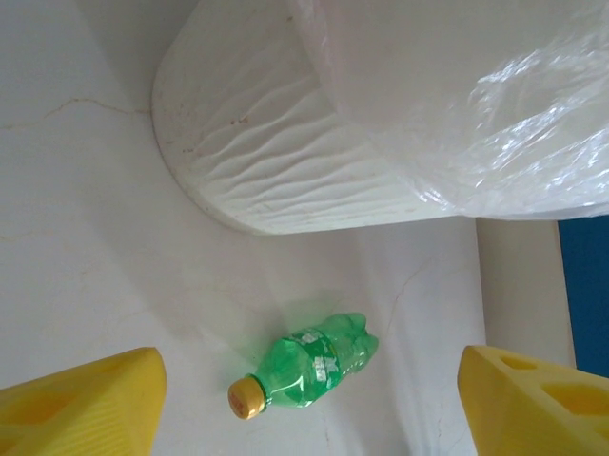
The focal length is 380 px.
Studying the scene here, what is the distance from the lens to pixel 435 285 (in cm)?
59.7

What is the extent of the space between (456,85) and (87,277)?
0.859 feet

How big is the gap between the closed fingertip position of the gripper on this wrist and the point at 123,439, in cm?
4.3

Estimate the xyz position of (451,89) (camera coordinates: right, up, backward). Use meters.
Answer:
(0.051, 0.048, -0.130)

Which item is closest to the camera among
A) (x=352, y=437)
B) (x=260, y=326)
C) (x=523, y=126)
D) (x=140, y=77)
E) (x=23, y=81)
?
(x=523, y=126)

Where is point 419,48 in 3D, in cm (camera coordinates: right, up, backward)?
(4.0, 6.2, -13.0)

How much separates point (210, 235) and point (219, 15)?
0.18 m

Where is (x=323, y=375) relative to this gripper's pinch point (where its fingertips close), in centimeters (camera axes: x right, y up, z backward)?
(1.4, -9.4, -23.1)

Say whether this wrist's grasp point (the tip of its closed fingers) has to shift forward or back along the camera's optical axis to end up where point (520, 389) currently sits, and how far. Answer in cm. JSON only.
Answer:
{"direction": "back", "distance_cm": 2.5}

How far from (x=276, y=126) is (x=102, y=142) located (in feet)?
0.52

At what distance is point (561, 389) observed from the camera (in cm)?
7.0

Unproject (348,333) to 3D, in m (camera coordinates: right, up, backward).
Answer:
(0.042, -0.103, -0.361)

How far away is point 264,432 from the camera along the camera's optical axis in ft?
1.13

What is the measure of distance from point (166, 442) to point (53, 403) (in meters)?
0.26

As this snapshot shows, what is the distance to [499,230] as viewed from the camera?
76.3 cm

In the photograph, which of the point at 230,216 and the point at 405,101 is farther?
the point at 230,216

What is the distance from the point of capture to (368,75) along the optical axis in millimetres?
148

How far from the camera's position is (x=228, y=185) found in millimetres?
277

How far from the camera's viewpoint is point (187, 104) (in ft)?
0.86

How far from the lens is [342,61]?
0.15 metres

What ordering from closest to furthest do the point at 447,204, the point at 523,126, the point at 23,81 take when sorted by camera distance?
the point at 523,126
the point at 447,204
the point at 23,81

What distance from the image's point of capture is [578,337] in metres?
0.65

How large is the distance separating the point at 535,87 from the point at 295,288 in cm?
30.9

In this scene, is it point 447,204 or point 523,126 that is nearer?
point 523,126

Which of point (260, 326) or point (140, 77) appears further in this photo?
point (260, 326)

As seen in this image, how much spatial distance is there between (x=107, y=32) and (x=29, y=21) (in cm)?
5.2

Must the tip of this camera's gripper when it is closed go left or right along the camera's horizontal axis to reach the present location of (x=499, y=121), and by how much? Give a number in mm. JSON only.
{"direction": "right", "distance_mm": 67}
